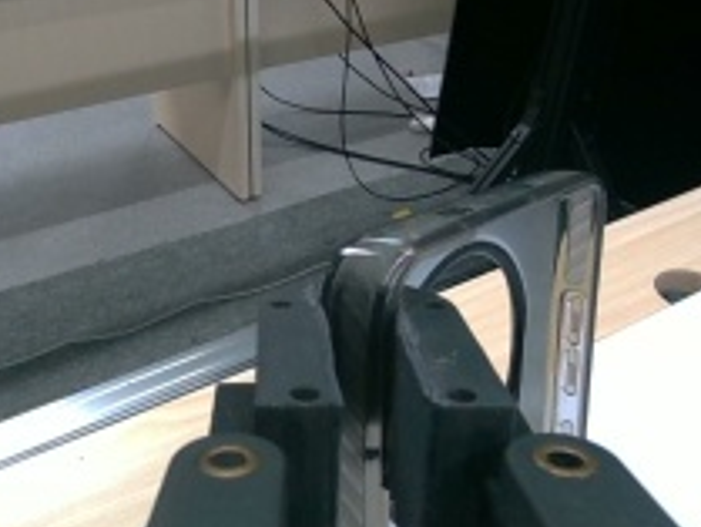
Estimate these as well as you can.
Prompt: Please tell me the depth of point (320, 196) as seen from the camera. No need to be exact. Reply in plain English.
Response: From the viewpoint of this photo, point (320, 196) is 190 cm away.

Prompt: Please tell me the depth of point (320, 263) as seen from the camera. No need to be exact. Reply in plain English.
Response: From the viewpoint of this photo, point (320, 263) is 165 cm away.

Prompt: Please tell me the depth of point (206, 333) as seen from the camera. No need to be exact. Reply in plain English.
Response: From the viewpoint of this photo, point (206, 333) is 145 cm away.

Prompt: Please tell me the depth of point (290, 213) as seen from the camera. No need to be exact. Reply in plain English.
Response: From the viewpoint of this photo, point (290, 213) is 182 cm away.

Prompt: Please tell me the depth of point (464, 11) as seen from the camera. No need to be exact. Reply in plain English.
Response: From the viewpoint of this photo, point (464, 11) is 147 cm away.

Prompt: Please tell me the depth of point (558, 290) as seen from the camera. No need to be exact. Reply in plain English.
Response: From the viewpoint of this photo, point (558, 290) is 19 cm away.

